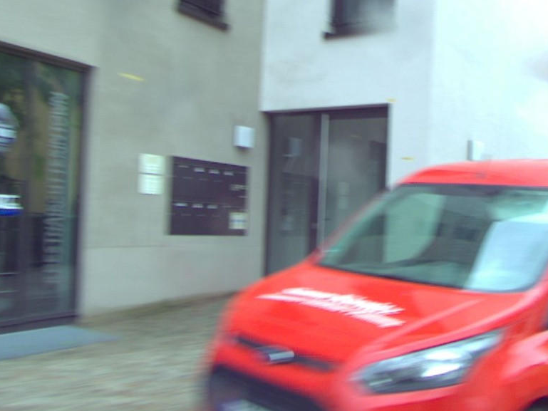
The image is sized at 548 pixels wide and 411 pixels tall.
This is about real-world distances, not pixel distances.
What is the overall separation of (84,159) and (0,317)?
185 centimetres

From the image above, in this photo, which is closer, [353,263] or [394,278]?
[394,278]

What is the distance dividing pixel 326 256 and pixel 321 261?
46mm

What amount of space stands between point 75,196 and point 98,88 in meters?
1.13

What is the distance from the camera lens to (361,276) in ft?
12.4

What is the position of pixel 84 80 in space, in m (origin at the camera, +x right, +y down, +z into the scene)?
(-1.99, -1.27, 7.46)

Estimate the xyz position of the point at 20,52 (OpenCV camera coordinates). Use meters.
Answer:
(-2.42, -1.41, 6.77)

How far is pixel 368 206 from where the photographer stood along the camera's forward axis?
15.2 feet

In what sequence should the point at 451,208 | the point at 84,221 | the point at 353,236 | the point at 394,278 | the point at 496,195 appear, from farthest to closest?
the point at 84,221
the point at 451,208
the point at 353,236
the point at 496,195
the point at 394,278

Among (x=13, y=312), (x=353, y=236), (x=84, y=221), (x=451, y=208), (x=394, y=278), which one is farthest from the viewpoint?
(x=84, y=221)

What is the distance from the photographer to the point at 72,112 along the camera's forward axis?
7668 millimetres

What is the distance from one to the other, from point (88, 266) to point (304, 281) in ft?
13.6

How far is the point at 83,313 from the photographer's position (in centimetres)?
740

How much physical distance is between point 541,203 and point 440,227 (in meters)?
1.31

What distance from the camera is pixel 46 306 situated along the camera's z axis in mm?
7307

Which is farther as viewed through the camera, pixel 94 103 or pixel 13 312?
pixel 94 103

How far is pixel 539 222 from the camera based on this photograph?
147 inches

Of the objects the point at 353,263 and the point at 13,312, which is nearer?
the point at 353,263

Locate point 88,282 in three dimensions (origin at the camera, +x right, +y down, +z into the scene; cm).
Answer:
(-196, 78, 744)

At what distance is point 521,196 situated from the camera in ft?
13.2

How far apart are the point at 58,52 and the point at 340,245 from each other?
400 cm

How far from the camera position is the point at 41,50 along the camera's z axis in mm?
6927

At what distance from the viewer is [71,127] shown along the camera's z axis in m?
7.69
